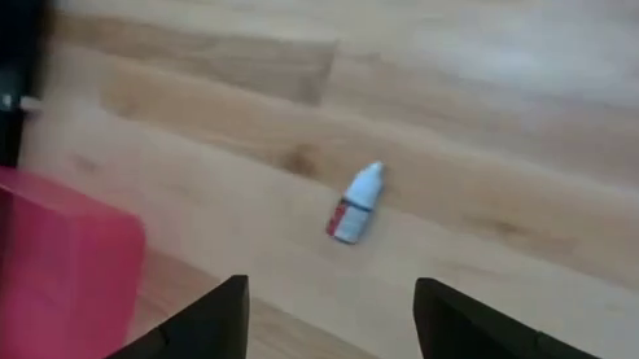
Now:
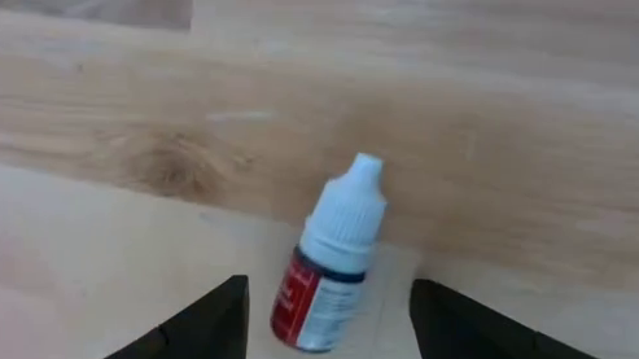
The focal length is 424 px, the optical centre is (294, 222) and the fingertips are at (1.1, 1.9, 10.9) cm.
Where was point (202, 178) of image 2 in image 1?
[310, 167]
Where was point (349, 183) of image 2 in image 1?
[369, 173]
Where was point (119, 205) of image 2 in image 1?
[271, 174]
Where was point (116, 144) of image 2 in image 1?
[276, 147]
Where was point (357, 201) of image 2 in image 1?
[371, 180]
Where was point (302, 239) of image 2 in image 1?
[345, 190]
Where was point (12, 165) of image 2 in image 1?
[227, 151]
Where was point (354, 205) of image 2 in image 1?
[370, 181]
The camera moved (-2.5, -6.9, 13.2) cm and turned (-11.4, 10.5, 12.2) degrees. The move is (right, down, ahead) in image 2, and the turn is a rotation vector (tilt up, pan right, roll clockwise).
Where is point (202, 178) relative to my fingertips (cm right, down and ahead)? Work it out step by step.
In image 1: (310, 167)
Lens distortion: small
Without the rotation = (310, 167) rotated by (11.4, -10.5, -12.2) degrees = (209, 83)
Disparity in y = 83 - 178 = -95 px
Pixels from centre = 83 - 222 = -139 px
Depth = (focal length · move down - pixels from centre · move ahead) / disparity = (424 · (-6.9) - (-139) · 13.2) / (-95) = (-2925.6 - (-1834.8)) / (-95) = -1090.8 / (-95) = 11.5 cm
Right of the camera = (x - centre x) · depth / focal length = (202 - 294) · 11.5 / 424 = -2.5 cm
Down from the camera = (y - centre y) · depth / focal length = (178 - 222) · 11.5 / 424 = -1.2 cm
Offset = (right, down, depth) - fingertips = (-2.5, -1.2, 11.5) - (1.1, 1.9, 10.9) = (-3.6, -3.1, 0.6) cm
Between the fingers? no
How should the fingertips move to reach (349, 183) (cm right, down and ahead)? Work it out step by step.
In image 1: (369, 173)
Lens distortion: small
Without the rotation = (369, 173) rotated by (11.4, -10.5, -12.2) degrees = (271, 79)
Disparity in y = 79 - 183 = -104 px
Pixels from centre = 79 - 222 = -143 px
Depth = (focal length · move down - pixels from centre · move ahead) / disparity = (424 · (-6.9) - (-143) · 13.2) / (-104) = (-2925.6 - (-1887.6)) / (-104) = -1038 / (-104) = 10.0 cm
Right of the camera = (x - centre x) · depth / focal length = (349 - 294) · 10.0 / 424 = 1.3 cm
Down from the camera = (y - centre y) · depth / focal length = (183 - 222) · 10.0 / 424 = -0.9 cm
Offset = (right, down, depth) - fingertips = (1.3, -0.9, 10.0) - (1.1, 1.9, 10.9) = (0.2, -2.8, -0.9) cm
Between the fingers? no
